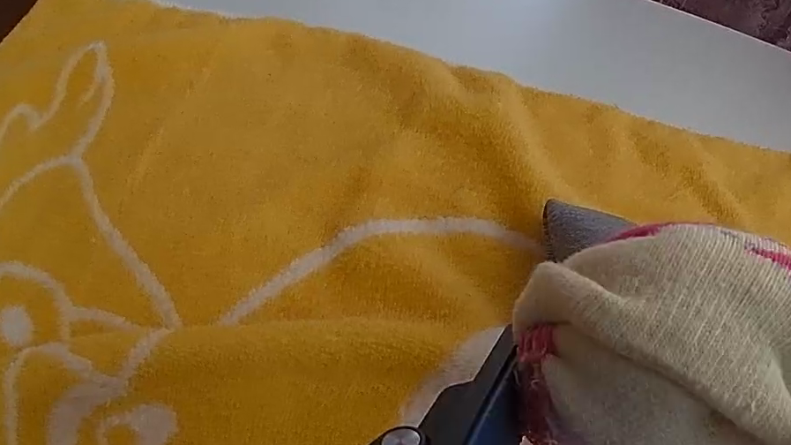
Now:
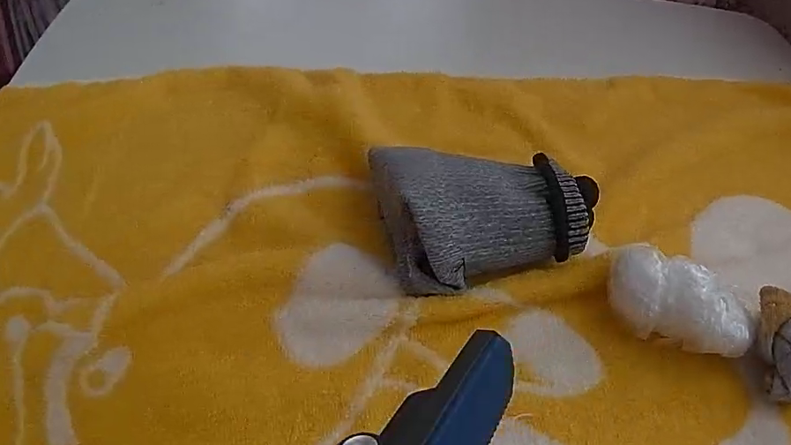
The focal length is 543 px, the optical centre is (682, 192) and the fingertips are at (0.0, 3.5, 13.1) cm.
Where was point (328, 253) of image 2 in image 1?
[482, 342]
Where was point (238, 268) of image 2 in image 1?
[348, 337]
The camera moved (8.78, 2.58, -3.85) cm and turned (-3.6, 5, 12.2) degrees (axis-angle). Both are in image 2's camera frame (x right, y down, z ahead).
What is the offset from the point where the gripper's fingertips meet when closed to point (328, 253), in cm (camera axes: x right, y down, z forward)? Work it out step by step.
Match in image 1: (482, 342)
Lens distortion: too large to triangulate
Depth: about 20.3 cm
Right of the camera: about -15.7 cm
Down from the camera: about 2.7 cm
From the fingertips = (right, down, depth) - fingertips = (-15.7, 2.7, 20.3) - (0.0, 3.5, 13.1) = (-15.7, -0.8, 7.2) cm
If I closed now, would that point be between the fingertips? no
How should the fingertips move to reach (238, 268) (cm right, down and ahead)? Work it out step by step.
Match in image 1: (348, 337)
Lens distortion: noticeable, but triangulation still works here
Corrected for the turn = (348, 337) rotated by (3.6, -5, -12.2) degrees = (324, 383)
Parallax in y = 383 - 268 = 115 px
Pixels from centre = 383 - 192 = 191 px
Depth = (focal length * move down - pixels from centre * move ahead) / parallax = (543 * 2.58 - 191 * (-3.85)) / 115 = (1400.94 - (-735.35)) / 115 = 2136.29 / 115 = 18.6 cm
Right of the camera: about -20.4 cm
Down from the camera: about 3.5 cm
From the fingertips = (right, down, depth) - fingertips = (-20.4, 3.5, 18.6) - (0.0, 3.5, 13.1) = (-20.4, 0.0, 5.5) cm
If I closed now, would that point be between the fingertips? no
